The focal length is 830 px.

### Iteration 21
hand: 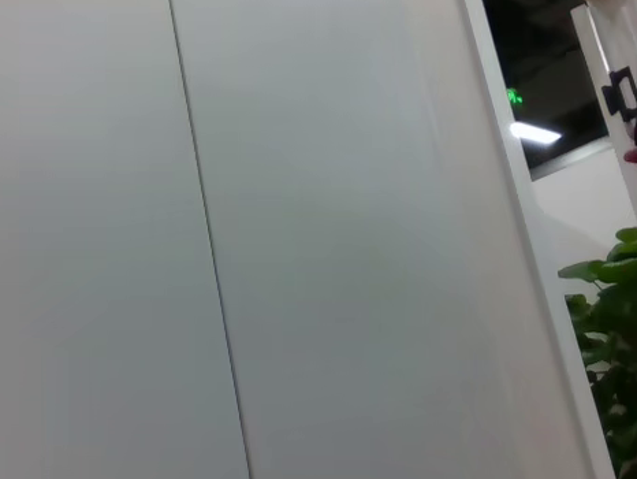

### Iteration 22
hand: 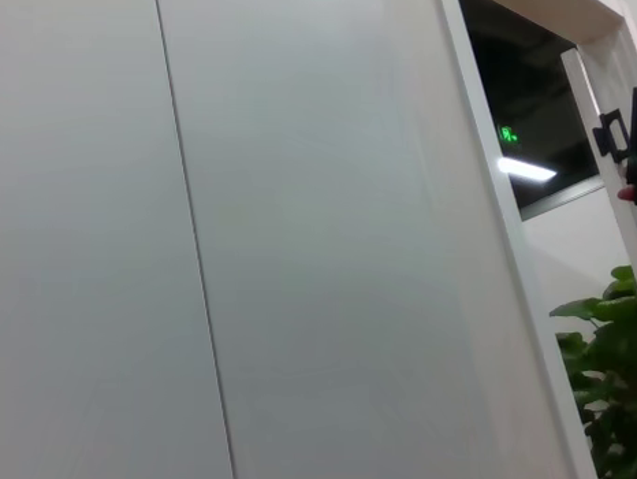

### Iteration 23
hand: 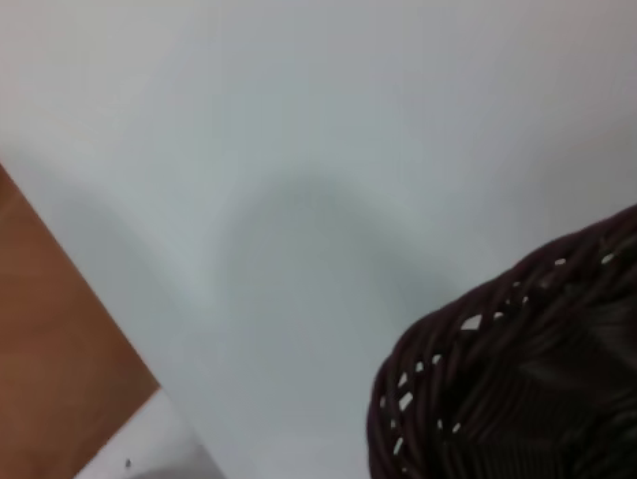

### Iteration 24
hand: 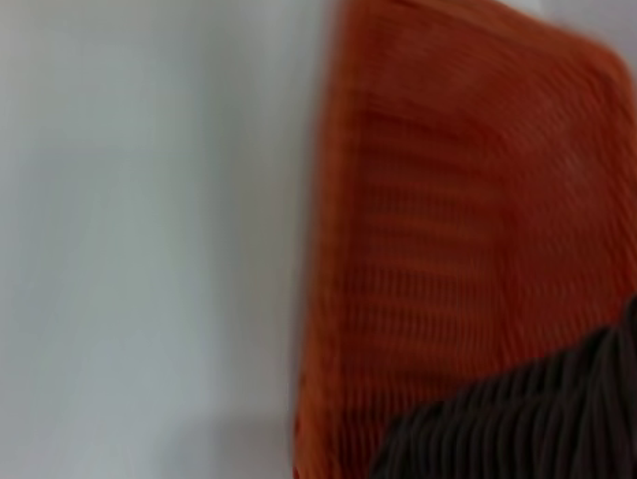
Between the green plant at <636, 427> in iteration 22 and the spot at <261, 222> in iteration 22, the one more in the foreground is the spot at <261, 222> in iteration 22.
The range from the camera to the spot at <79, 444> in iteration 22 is sixty-four centimetres.
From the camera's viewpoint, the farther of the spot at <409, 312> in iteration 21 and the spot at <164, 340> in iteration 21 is the spot at <409, 312> in iteration 21.
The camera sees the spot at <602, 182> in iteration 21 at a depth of five hundred ninety centimetres.
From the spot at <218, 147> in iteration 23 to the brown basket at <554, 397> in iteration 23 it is seventeen centimetres.
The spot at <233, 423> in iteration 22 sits seventy-seven centimetres from the camera.
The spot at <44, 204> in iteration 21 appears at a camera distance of sixty-six centimetres.
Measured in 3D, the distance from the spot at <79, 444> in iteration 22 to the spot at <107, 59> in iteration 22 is thirty-seven centimetres.
